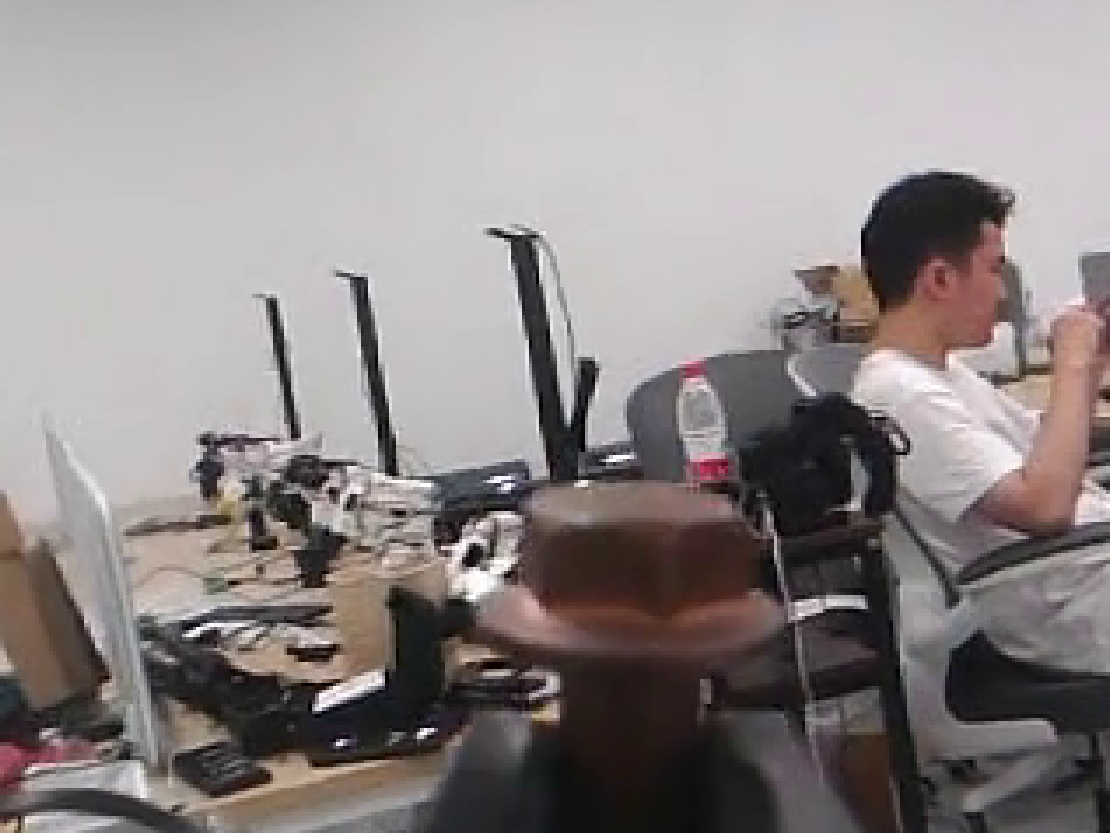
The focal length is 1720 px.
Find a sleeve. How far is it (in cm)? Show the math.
Location: (954, 460)
Endpoints: (893, 401), (985, 492)
Span in the image = √((985 - 893)² + (492 - 401)²) = 129 px
Real span ≈ 18.7 cm
Depth = focal length · real span / span in the image = 1720 · 18.7 / 129 = 249.3 cm
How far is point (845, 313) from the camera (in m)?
4.77
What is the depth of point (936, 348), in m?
2.55
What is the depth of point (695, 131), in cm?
483.8
